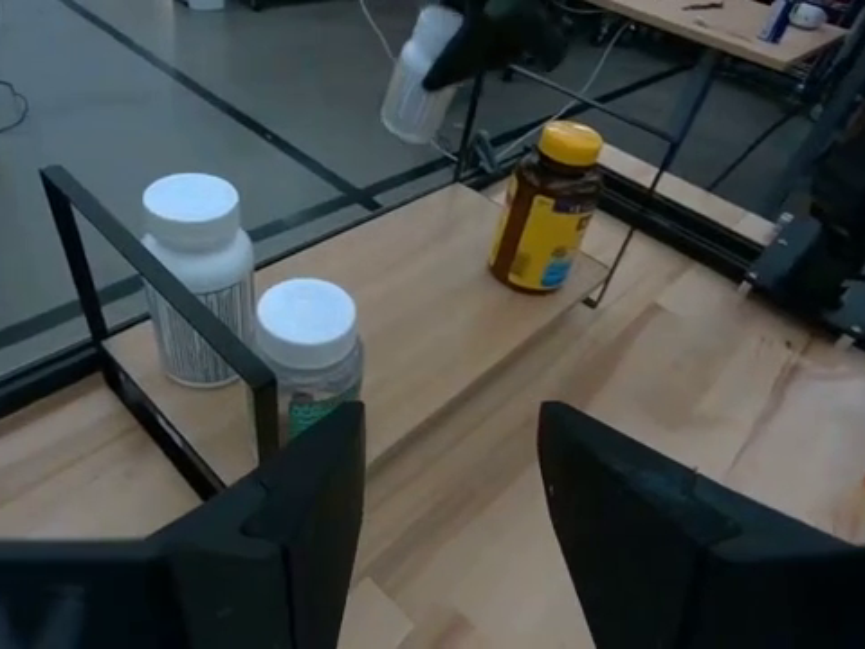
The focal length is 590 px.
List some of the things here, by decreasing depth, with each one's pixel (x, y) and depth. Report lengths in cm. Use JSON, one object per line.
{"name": "clear bottle white cap", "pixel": [413, 114], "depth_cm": 47.2}
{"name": "brown bottle yellow cap", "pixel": [572, 143], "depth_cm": 43.6}
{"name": "clear bottle white cap", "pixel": [191, 208], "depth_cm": 32.2}
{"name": "clear bottle white cap", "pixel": [303, 323], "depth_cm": 28.6}

